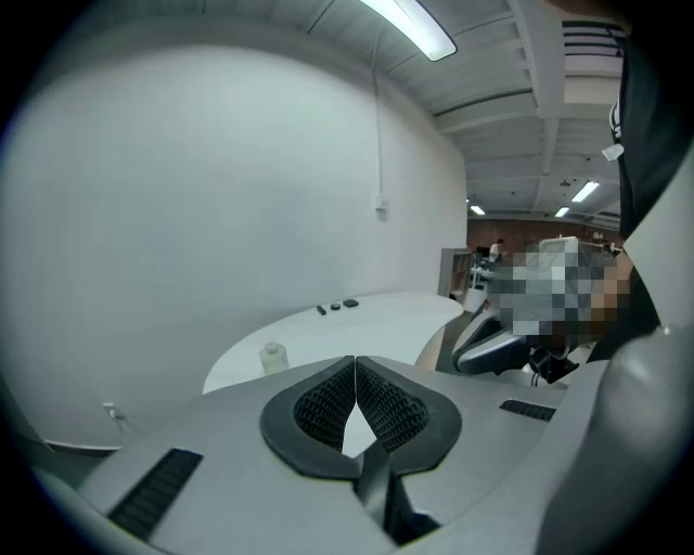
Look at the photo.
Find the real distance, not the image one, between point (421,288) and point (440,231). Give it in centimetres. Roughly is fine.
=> 69
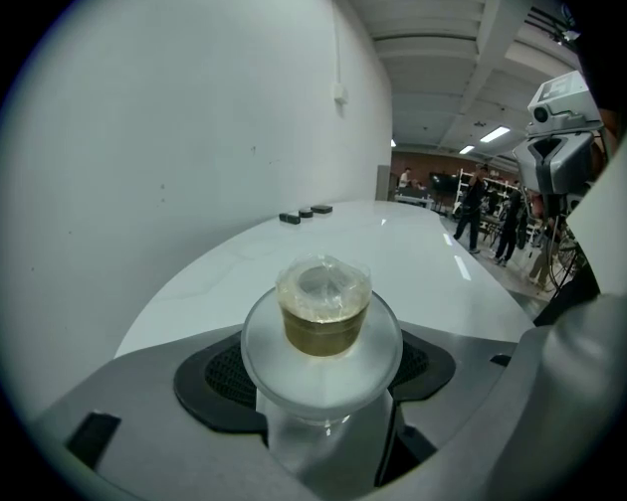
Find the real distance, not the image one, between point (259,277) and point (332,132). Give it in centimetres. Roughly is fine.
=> 80
